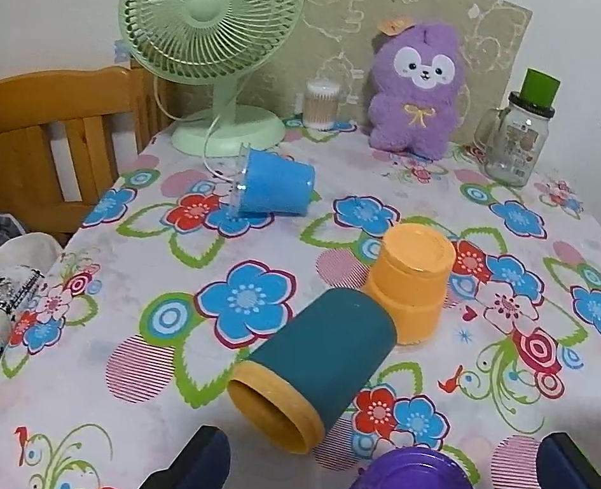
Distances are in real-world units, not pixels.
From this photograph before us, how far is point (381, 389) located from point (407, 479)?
0.125 meters

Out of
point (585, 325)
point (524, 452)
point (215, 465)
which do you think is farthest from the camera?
point (585, 325)

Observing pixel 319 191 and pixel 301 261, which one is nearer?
pixel 301 261

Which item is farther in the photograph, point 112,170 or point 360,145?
point 112,170

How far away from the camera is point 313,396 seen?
19.8 centimetres

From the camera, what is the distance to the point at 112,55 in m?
0.592

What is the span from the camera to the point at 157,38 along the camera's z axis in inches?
15.33

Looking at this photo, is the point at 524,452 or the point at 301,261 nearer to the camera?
the point at 524,452

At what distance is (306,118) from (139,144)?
11.86 inches

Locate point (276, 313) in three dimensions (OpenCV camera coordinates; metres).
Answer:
(-0.019, 0.055, 0.314)

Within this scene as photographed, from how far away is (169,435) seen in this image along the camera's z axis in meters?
0.227

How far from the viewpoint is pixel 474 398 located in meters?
0.253

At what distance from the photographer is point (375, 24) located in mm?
552

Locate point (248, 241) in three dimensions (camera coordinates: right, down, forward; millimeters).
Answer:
(-51, -4, 385)

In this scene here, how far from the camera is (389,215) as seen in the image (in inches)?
17.19

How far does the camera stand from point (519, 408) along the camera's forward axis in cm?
24.5

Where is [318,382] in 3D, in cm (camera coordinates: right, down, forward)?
(0.9, 7.5, 20.5)

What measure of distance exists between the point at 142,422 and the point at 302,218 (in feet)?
0.858

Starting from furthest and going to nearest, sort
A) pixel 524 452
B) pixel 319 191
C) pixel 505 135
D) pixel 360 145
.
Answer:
pixel 360 145 → pixel 505 135 → pixel 319 191 → pixel 524 452

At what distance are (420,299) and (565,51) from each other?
59.0 centimetres

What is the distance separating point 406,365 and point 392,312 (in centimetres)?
4.6

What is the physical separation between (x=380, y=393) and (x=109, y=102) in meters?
0.650

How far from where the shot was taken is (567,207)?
52.1 centimetres
